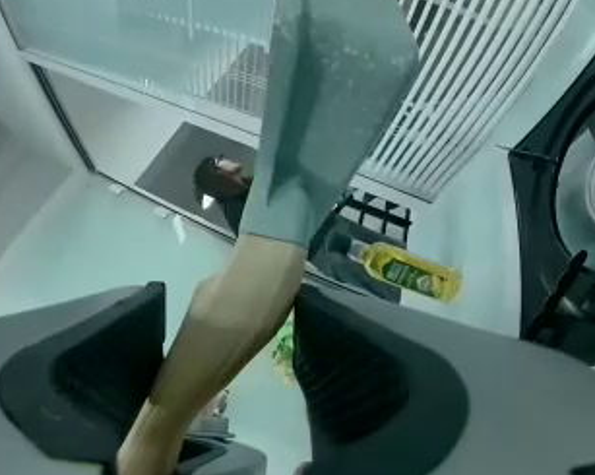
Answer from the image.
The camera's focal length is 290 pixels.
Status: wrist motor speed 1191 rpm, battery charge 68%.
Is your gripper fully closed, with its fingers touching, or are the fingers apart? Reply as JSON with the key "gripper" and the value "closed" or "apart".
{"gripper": "apart"}
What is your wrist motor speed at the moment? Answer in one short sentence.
My wrist motor speed is 1191 rpm.
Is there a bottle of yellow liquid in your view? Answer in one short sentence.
Yes, there is a bottle of yellow liquid in view.
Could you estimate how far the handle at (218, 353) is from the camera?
around 111mm
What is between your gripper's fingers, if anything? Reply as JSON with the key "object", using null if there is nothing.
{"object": "a utensil with a wooden handle and a flat grey-green head"}
